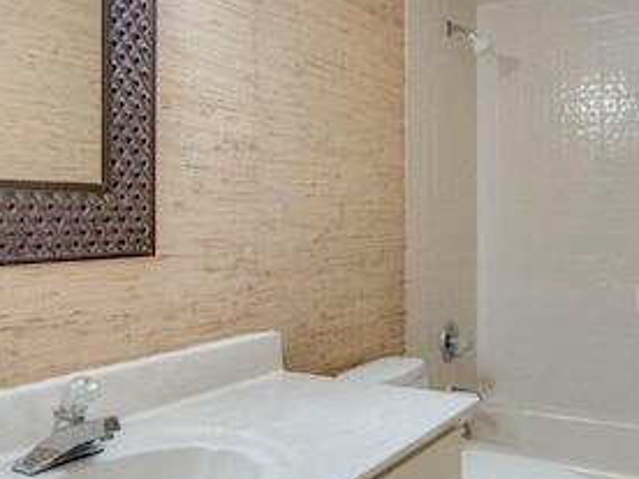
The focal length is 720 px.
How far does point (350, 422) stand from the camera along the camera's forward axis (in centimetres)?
134

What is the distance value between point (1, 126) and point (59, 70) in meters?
0.17

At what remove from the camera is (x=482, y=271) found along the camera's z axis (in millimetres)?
3190

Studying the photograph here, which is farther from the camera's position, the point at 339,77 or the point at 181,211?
the point at 339,77

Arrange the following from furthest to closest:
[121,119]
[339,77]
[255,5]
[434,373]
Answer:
[434,373]
[339,77]
[255,5]
[121,119]

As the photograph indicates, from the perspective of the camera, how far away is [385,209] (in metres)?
2.38

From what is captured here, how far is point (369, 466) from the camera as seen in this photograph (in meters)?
1.12

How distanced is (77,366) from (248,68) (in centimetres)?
83

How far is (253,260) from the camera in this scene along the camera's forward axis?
1788 mm

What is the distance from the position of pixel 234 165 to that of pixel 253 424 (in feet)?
2.15

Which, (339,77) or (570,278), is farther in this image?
(570,278)

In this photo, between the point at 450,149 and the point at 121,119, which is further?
the point at 450,149

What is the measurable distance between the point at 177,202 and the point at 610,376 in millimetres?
2108

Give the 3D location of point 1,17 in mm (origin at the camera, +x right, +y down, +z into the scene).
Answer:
(-541, -377, 1211)

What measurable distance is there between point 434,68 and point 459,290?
90cm

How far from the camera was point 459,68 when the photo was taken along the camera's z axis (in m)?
2.97

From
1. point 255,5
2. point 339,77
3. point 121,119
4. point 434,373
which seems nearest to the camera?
point 121,119

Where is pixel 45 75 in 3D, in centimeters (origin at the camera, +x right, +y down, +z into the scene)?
(-49, -30, 129)

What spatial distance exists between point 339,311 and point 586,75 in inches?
63.7

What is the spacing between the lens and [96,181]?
54.0 inches

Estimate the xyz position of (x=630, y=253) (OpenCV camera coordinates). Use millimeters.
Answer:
(1245, 54, 2911)

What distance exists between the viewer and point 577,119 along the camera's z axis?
3.00m

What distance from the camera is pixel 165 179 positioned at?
1537mm
